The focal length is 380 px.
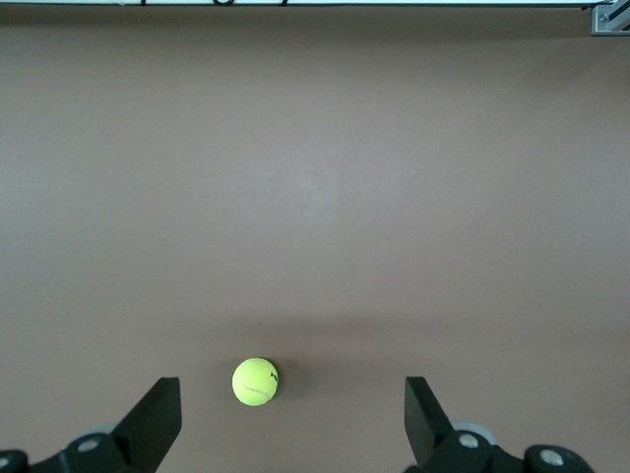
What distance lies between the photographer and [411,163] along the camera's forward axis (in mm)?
573

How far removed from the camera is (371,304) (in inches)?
22.64

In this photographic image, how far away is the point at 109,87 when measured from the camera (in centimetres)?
58.1

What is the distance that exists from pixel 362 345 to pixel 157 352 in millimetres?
314

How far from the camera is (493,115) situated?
56.9 cm

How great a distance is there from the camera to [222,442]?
0.580 metres

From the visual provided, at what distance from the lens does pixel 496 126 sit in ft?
1.868

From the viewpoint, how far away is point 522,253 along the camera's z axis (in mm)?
570

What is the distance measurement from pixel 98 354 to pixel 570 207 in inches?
29.59

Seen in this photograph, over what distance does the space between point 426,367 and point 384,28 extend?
0.515m

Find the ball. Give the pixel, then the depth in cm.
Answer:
[256,381], 52.5 cm

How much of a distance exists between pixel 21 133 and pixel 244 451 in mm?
599

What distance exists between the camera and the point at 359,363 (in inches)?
22.65

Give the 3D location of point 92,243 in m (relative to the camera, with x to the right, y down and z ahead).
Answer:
(-0.348, 0.005, 0.584)

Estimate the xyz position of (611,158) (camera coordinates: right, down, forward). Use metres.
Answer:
(0.440, -0.124, 0.566)
